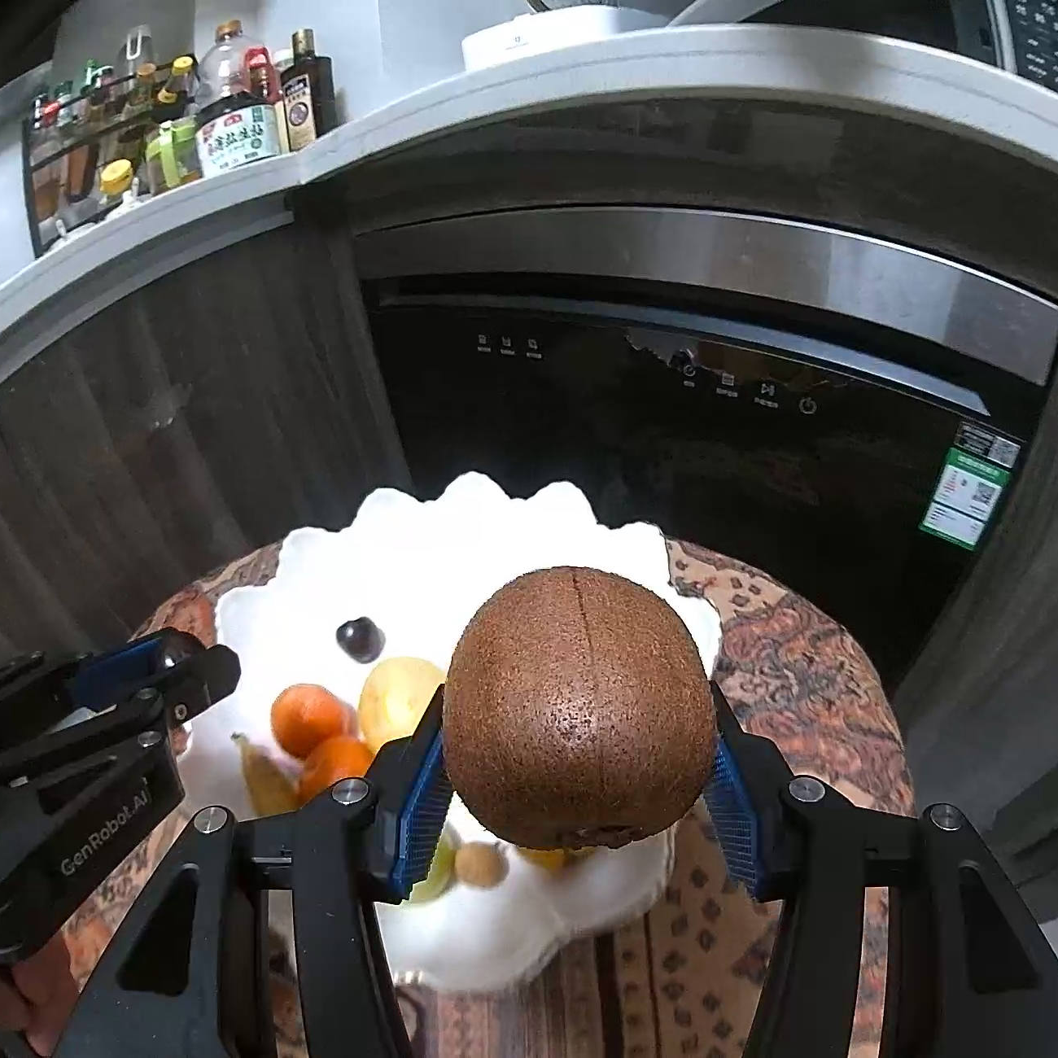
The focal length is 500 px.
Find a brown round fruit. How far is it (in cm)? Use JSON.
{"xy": [575, 699], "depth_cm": 8.2}
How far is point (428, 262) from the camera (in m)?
0.378
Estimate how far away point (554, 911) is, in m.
0.164
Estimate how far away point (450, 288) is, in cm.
39.0
